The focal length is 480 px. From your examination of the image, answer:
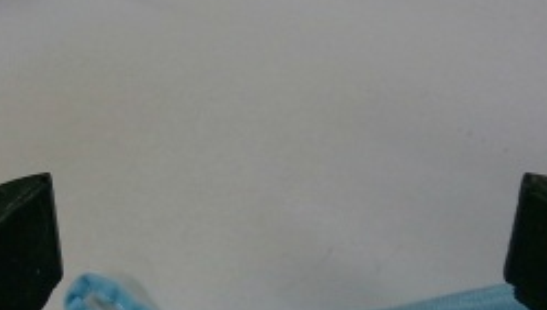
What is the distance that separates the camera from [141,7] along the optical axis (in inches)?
13.30

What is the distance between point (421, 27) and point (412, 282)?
152 mm

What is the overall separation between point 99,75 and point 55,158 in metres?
0.069

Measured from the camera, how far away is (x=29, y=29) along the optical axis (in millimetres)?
348

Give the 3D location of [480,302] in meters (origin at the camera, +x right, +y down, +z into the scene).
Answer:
(0.062, 0.044, 0.146)

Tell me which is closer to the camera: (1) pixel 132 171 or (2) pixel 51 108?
(1) pixel 132 171

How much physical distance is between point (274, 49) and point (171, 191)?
0.355 ft

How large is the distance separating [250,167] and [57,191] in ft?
0.318

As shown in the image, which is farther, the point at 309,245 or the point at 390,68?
the point at 390,68

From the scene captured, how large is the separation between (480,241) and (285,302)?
2.84 inches

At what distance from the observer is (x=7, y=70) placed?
0.312 metres

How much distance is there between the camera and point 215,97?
0.830ft

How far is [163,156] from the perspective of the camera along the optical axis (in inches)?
9.03

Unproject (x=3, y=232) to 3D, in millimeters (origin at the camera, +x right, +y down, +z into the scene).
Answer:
(-42, 12, 70)

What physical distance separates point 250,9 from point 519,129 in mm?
177

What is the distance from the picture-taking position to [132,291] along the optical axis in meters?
0.181

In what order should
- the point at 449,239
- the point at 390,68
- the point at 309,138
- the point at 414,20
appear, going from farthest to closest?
the point at 414,20 → the point at 390,68 → the point at 309,138 → the point at 449,239

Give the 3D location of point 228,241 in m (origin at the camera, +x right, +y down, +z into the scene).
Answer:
(-0.018, 0.035, 0.190)

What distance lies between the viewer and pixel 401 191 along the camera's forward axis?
0.193 metres

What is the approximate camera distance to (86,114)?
26.3 cm

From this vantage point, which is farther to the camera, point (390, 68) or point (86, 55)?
point (86, 55)

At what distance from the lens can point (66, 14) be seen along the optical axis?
0.354 m

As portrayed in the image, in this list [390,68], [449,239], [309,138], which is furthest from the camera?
[390,68]
